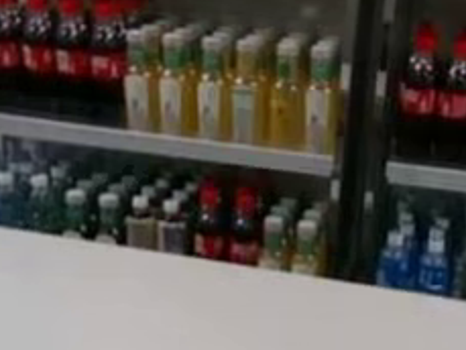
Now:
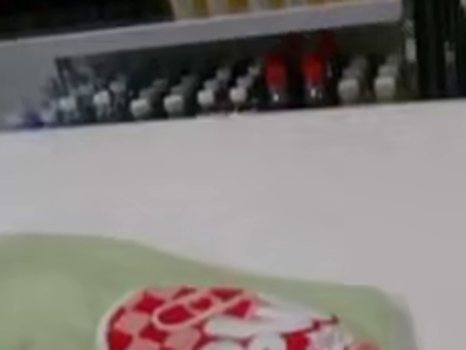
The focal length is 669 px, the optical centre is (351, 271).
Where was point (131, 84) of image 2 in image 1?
[71, 172]
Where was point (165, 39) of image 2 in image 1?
[114, 143]
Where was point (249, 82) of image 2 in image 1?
[183, 197]
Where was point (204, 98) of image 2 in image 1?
[138, 203]
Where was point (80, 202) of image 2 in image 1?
[0, 307]
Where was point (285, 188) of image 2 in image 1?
[185, 333]
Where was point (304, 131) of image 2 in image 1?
[214, 281]
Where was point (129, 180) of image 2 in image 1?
[49, 295]
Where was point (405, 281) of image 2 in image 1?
out of view
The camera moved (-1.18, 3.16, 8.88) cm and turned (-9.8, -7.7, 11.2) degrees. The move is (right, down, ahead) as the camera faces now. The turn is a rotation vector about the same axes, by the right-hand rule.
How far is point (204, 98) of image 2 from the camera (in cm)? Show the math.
In image 1: (138, 203)
Lens distortion: small
Corrected for the turn = (138, 203) rotated by (9.8, 7.7, -11.2) degrees = (209, 124)
Parallax in y = 124 - 98 = 26 px
Pixels from centre = 124 - 271 = -147 px
Depth = (focal length · move down - pixels from centre · move ahead) / parallax = (669 · 3.16 - (-147) · 8.88) / 26 = (2114.04 - (-1305.36)) / 26 = 3419.4 / 26 = 131.5 cm
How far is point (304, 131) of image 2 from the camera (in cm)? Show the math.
In image 1: (214, 281)
Lens distortion: small
Corrected for the turn = (214, 281) rotated by (9.8, 7.7, -11.2) degrees = (298, 185)
Parallax in y = 185 - 131 = 54 px
Pixels from centre = 185 - 271 = -86 px
Depth = (focal length · move down - pixels from centre · move ahead) / parallax = (669 · 3.16 - (-86) · 8.88) / 54 = (2114.04 - (-763.68)) / 54 = 2877.72 / 54 = 53.3 cm
